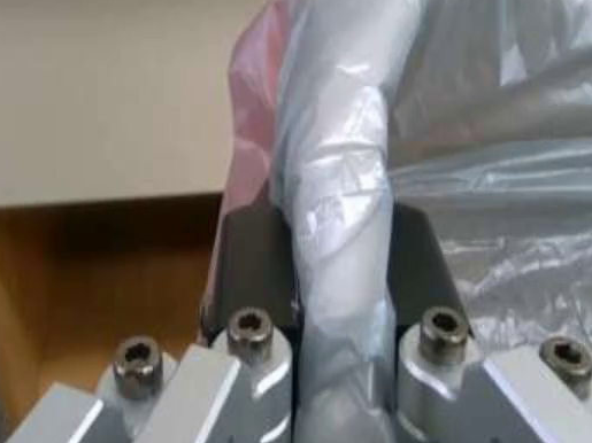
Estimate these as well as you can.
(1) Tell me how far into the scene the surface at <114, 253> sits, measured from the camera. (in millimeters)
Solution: Approx. 642 millimeters.
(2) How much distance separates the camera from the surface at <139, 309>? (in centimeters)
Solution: Approx. 59.7 centimeters.
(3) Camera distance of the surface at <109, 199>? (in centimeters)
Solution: Approx. 37.7 centimeters.
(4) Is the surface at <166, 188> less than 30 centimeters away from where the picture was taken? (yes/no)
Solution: No.
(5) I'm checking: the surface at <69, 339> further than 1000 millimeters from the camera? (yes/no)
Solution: No.
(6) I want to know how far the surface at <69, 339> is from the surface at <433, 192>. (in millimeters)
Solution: Approx. 505 millimeters.
